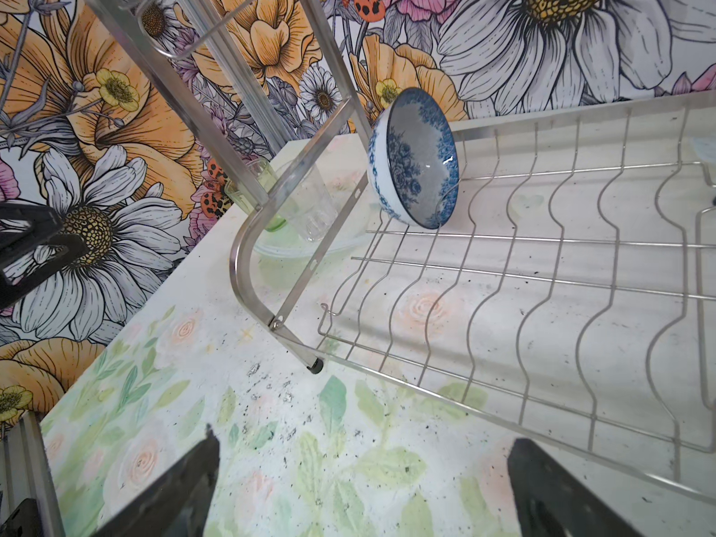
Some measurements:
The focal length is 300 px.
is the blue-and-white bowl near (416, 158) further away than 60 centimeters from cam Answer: no
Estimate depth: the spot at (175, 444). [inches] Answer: 14
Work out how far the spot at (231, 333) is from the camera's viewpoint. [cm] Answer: 42
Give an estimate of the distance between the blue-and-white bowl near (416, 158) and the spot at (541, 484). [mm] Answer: 306
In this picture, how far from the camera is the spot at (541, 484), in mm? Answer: 72
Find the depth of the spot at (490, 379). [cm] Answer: 24
